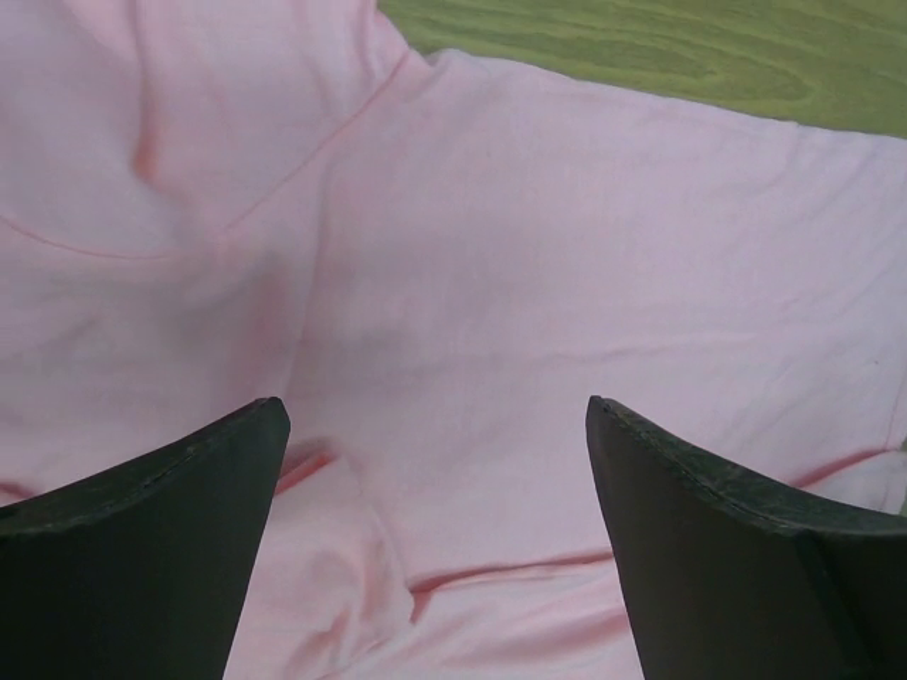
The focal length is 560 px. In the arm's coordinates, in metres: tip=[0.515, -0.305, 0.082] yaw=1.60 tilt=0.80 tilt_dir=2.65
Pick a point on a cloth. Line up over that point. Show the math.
Cloth: pixel (260, 199)
Where the gripper would land: (367, 362)
Gap right in the image ≈ -0.033 m
Gap up in the image ≈ 0.057 m
Image right, in the arm's axes = (cos(yaw), sin(yaw)) = (cos(1.60), sin(1.60)) = (-0.029, 1.000)
Image up, in the arm's axes = (-sin(yaw), cos(yaw)) = (-1.000, -0.029)
Move = gap right × image right + gap up × image up = -0.033 × (-0.029, 1.000) + 0.057 × (-1.000, -0.029) = (-0.056, -0.035) m
Target = tip + move = (0.515, -0.305) + (-0.056, -0.035) = (0.459, -0.340) m
Distance to move = √((-0.056)² + (-0.035)²) = 0.066 m
Lined up before moving (within 0.02 m)? 0.066 ≥ 0.02, so no
